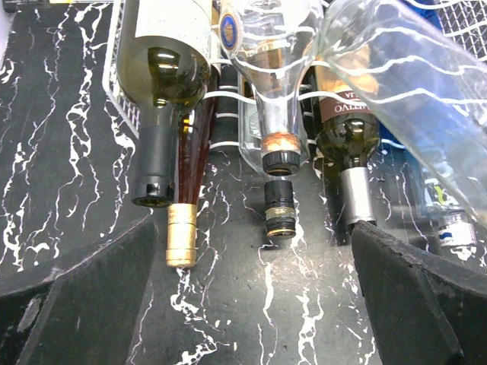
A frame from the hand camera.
Starting at the dark green bottle at (161,84) and applying the offset to the black-capped bottle at (281,209) twice, on which side of the black-capped bottle at (281,209) do you land, left or right?
right
Which direction word would guide someone correctly about where the silver-capped bottle at (355,190) is relative to the gold-capped bottle at (183,228), left or right?
right
If the image were rotated 180 degrees, which side of the silver-capped bottle at (355,190) would the black-capped bottle at (281,209) be on, left or right?
right
For the dark green bottle at (161,84) to come late in a sideways sweep across the picture, which side should the sweep start on, left or right?
right
If the picture were flipped upside down, would the dark green bottle at (161,84) be above the silver-capped bottle at (355,190)?
no
Gripper shoves the gold-capped bottle at (183,228) sideways, camera view: which way does it go, left or right?
left
